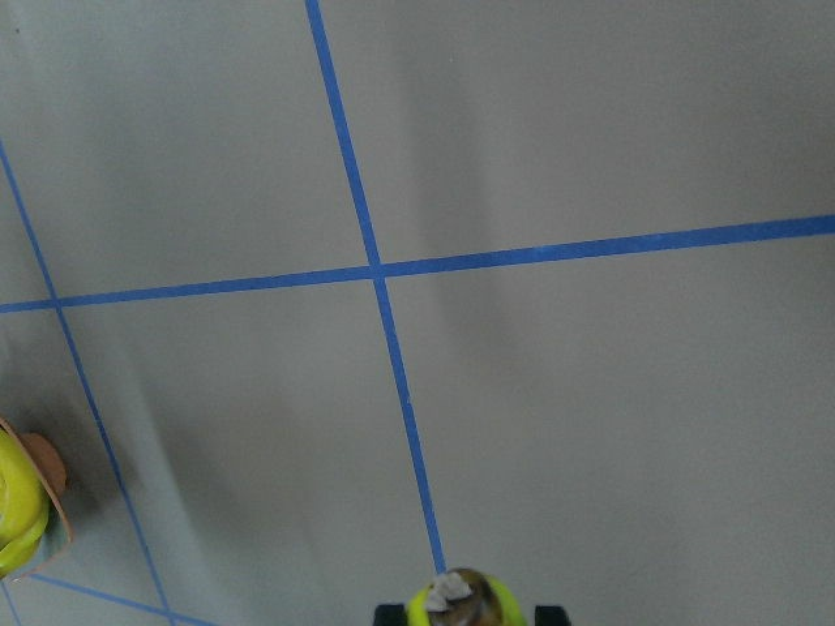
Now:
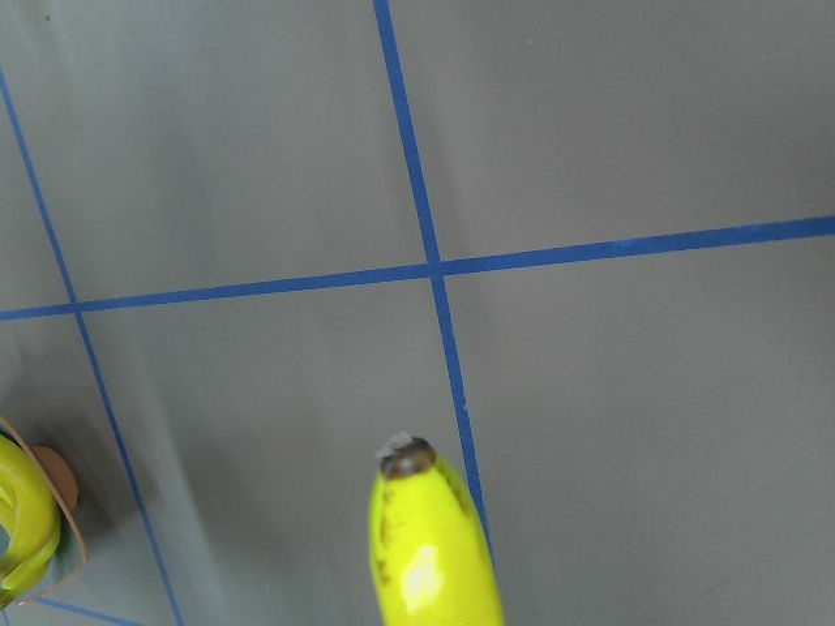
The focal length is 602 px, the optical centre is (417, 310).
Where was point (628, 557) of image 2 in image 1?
[557, 538]
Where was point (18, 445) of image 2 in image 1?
[7, 433]
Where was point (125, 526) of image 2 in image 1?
[110, 507]
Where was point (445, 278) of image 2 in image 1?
[386, 279]
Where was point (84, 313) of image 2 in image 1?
[64, 308]
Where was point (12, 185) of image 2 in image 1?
out of view
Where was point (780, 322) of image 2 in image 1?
[682, 324]
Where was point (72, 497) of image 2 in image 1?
[60, 481]
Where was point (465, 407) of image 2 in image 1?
[408, 399]
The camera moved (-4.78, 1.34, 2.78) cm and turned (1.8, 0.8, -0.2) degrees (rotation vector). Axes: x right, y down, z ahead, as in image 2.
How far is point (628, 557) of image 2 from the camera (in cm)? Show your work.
In image 1: (557, 538)
Lens distortion: small
Corrected for the turn = (557, 538) rotated by (-1.8, -0.8, 0.2) degrees = (549, 560)
Disparity in x = 549 - 628 = -79 px
Pixels from centre = 549 - 417 = 132 px
Depth = (focal length * move right - pixels from centre * move ahead) / disparity = (602 * (-4.78) - 132 * 2.78) / (-79) = (-2877.56 - 366.96) / (-79) = -3244.52 / (-79) = 41.1 cm
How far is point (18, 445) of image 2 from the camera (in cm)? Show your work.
In image 1: (7, 433)
Lens distortion: small
Corrected for the turn = (7, 433) rotated by (-1.8, -0.8, 0.2) degrees = (-9, 453)
Disparity in x = -9 - 18 = -27 px
Pixels from centre = -9 - 417 = -426 px
Depth = (focal length * move right - pixels from centre * move ahead) / disparity = (602 * (-4.78) - (-426) * 2.78) / (-27) = (-2877.56 - (-1184.28)) / (-27) = -1693.28 / (-27) = 62.7 cm
